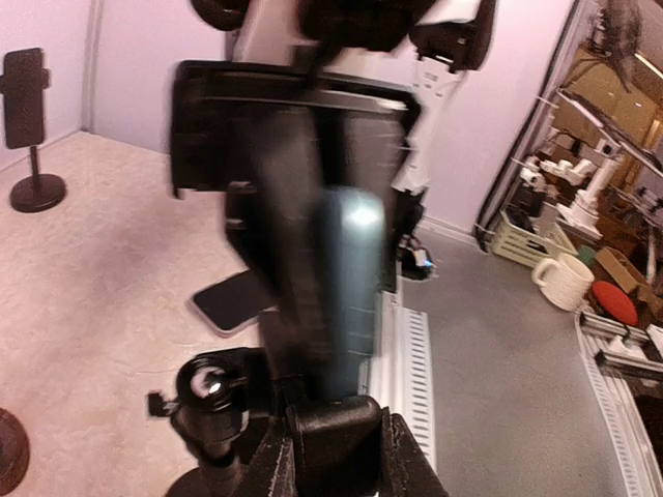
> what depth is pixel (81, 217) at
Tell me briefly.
Maybe 48.3 cm.
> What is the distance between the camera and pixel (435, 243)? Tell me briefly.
I'd estimate 73.0 cm.
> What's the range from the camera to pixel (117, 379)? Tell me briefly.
The depth is 31.3 cm.
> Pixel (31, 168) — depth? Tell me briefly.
Its depth is about 45.2 cm.
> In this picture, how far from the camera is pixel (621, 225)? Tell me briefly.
About 291.1 cm from the camera.
